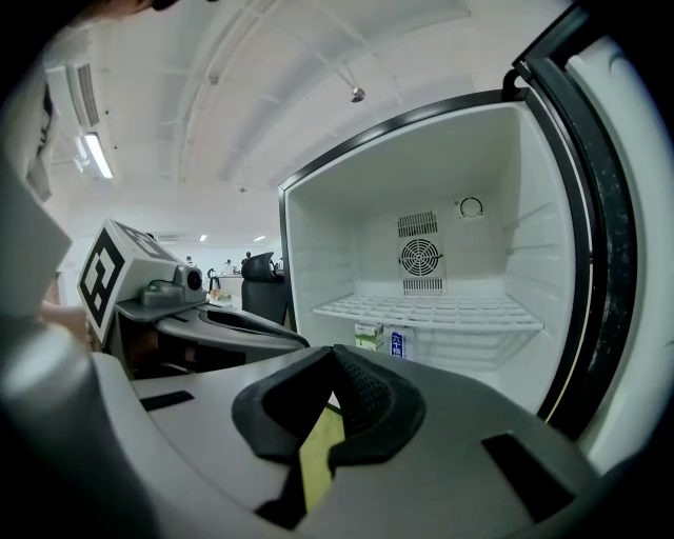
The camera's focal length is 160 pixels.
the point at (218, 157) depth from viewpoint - 247 cm
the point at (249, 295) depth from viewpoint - 103 cm
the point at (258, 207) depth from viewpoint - 393 cm
